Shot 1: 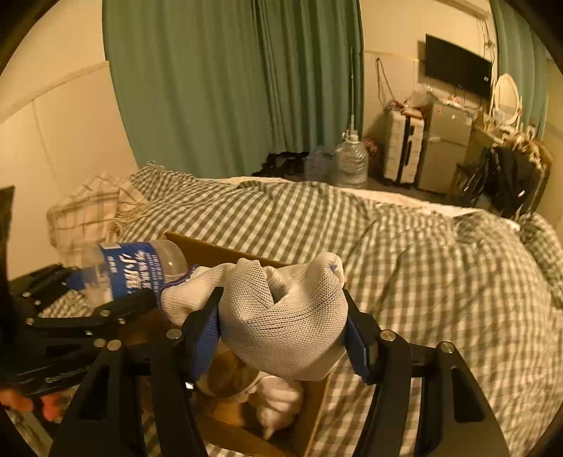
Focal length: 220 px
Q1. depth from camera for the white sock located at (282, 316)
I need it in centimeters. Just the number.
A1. 8.3

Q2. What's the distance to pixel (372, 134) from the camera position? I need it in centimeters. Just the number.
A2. 178.8

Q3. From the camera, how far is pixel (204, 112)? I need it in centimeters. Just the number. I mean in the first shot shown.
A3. 108.3

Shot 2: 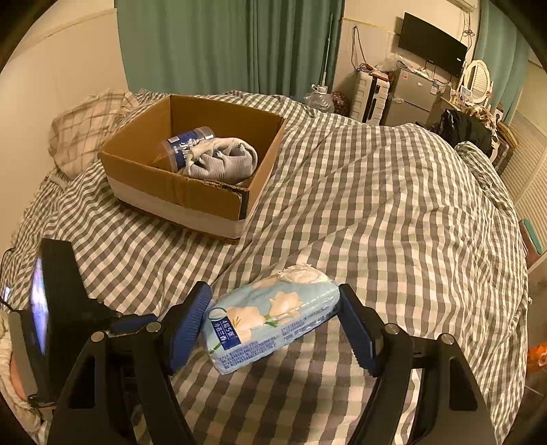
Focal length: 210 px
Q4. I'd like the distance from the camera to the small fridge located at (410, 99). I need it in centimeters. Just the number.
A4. 126.0

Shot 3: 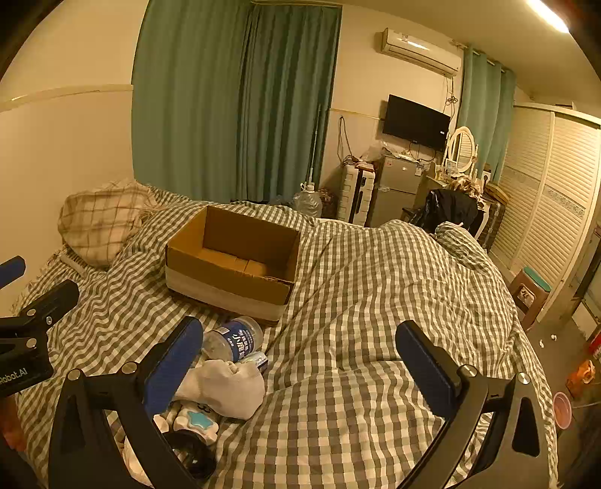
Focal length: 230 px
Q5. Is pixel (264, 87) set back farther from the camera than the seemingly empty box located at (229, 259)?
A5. Yep

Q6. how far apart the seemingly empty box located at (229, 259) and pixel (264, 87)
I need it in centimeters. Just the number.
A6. 223.9

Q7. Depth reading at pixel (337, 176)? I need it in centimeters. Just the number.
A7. 233.5

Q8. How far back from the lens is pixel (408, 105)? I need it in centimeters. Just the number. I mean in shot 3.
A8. 179.5

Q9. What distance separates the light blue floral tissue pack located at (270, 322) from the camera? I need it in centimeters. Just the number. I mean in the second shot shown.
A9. 8.7

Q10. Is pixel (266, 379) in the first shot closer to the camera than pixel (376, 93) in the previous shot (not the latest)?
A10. Yep

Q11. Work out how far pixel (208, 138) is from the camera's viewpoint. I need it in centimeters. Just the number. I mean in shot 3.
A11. 158.2

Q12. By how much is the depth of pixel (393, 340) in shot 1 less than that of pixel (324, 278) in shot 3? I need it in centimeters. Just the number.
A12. 42.5

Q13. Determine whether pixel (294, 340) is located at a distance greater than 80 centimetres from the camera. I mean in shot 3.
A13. Nope

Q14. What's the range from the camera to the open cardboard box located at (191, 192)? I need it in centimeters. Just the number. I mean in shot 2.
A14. 20.5

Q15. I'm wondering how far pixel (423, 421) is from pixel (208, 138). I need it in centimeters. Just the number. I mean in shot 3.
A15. 197.3

